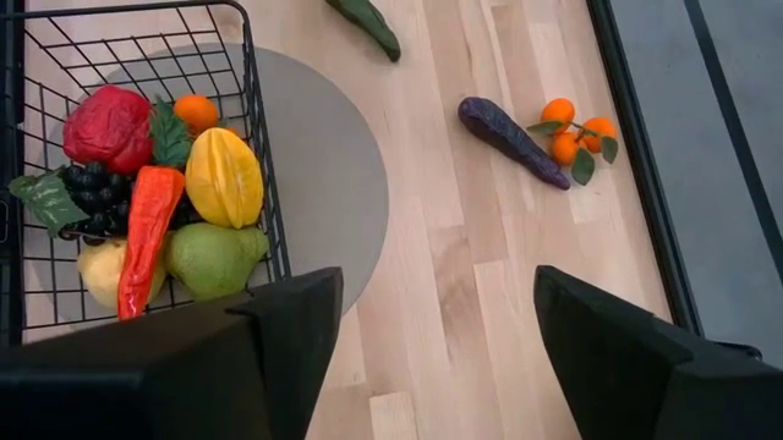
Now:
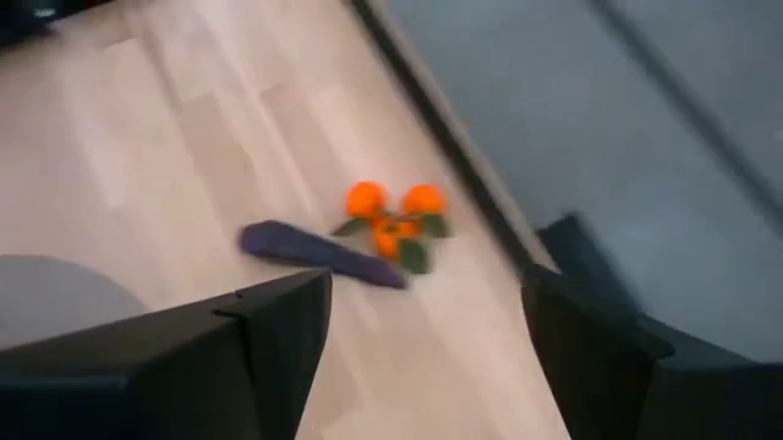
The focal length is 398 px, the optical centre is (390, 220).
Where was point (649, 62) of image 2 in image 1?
[737, 131]
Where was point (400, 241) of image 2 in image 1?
[579, 152]
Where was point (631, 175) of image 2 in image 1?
[683, 224]
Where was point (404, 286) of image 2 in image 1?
[565, 188]
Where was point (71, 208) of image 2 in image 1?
[332, 38]
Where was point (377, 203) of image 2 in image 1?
[570, 117]
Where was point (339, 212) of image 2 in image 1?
[528, 117]
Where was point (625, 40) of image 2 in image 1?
[723, 103]
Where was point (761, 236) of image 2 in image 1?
[779, 320]
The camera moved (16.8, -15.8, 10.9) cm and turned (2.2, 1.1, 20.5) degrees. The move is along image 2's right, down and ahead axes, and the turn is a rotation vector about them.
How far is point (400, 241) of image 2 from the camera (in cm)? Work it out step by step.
Same point in image 1: (579, 152)
Lens distortion: small
Corrected for the turn = (579, 152) rotated by (-2.2, -1.1, -20.5) degrees = (536, 108)
Disparity in x = 536 - 400 = 136 px
Pixels from centre = 536 - 390 = 146 px
Depth = (focal length * move right - pixels from centre * move ahead) / disparity = (398 * 16.8 - 146 * 10.9) / 136 = (6686.4 - 1591.4) / 136 = 5095 / 136 = 37.5 cm
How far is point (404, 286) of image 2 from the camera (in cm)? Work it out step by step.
Same point in image 1: (565, 188)
Lens distortion: small
Corrected for the turn = (565, 188) rotated by (-2.2, -1.1, -20.5) degrees = (536, 146)
Disparity in y = 146 - 286 = -140 px
Pixels from centre = 146 - 220 = -74 px
Depth = (focal length * move down - pixels from centre * move ahead) / disparity = (398 * (-15.8) - (-74) * 10.9) / (-140) = (-6288.4 - (-806.6)) / (-140) = -5481.8 / (-140) = 39.2 cm
